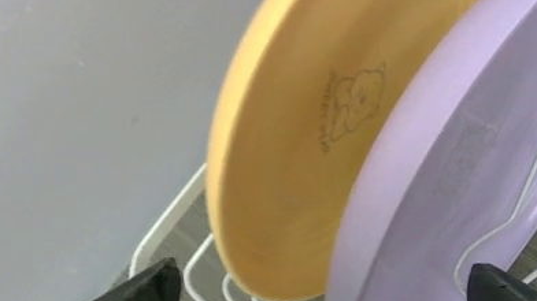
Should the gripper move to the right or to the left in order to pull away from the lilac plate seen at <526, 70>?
Left.
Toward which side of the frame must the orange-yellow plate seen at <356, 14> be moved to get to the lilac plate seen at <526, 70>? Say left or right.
Right.
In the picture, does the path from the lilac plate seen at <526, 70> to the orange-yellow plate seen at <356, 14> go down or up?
Up.
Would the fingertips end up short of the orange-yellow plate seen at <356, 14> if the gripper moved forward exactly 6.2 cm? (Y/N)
Y.
